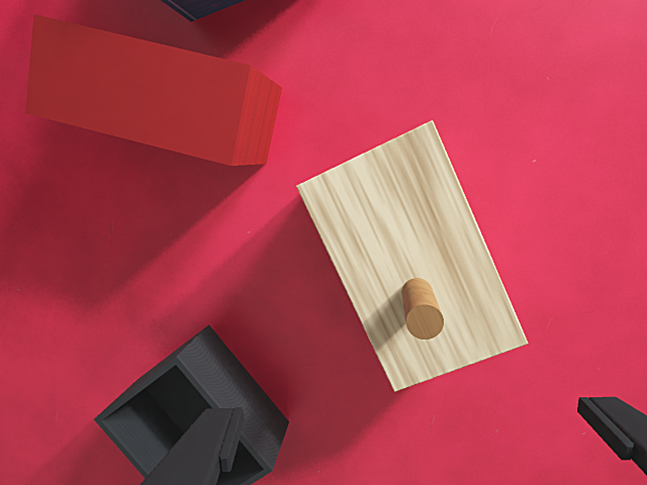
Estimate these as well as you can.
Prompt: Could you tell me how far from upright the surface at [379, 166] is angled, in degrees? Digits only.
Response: 90

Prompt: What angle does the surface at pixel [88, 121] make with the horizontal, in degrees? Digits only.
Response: 0

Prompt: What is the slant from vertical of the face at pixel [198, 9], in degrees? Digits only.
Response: 0

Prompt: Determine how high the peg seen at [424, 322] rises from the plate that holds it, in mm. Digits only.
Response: 33

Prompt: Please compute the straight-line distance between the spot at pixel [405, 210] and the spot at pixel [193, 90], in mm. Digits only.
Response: 97

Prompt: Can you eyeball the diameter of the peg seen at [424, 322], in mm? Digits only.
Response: 13

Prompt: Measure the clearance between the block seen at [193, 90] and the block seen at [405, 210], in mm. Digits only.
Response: 28

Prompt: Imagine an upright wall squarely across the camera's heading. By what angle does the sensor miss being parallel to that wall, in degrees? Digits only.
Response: 77

